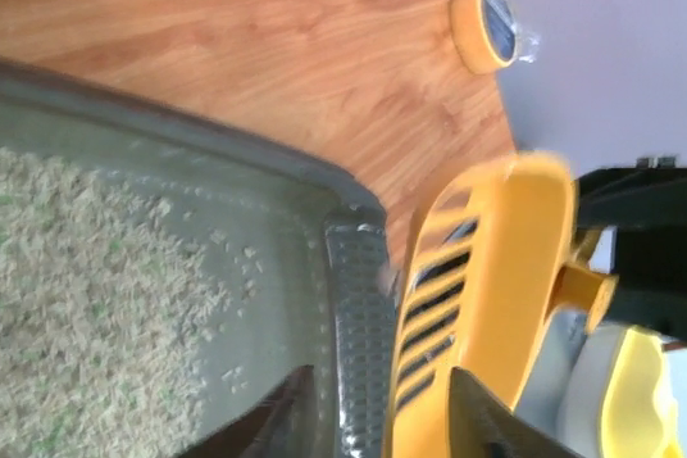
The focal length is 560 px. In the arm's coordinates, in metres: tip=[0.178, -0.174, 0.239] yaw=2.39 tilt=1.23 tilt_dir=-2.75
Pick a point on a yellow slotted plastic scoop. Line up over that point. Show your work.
Yellow slotted plastic scoop: at (494, 272)
Going straight down, the gripper lands at: (59, 376)
Offset right in the image: about 0.060 m
Offset up in the image: about 0.038 m
Image right, in the arm's axes = (cos(yaw), sin(yaw)) = (cos(2.39), sin(2.39)) = (-0.731, 0.683)
Image up, in the arm's axes = (-sin(yaw), cos(yaw)) = (-0.683, -0.731)
Move = offset right * image right + offset up * image up = 0.060 * (-0.731, 0.683) + 0.038 * (-0.683, -0.731) = (-0.070, 0.013) m
Target = tip + move = (0.178, -0.174) + (-0.070, 0.013) = (0.108, -0.161) m
Length of the move = sqrt((-0.070)^2 + 0.013^2) = 0.071 m
Lined up to begin with (within 0.02 m)? 0.071 >= 0.02, so no
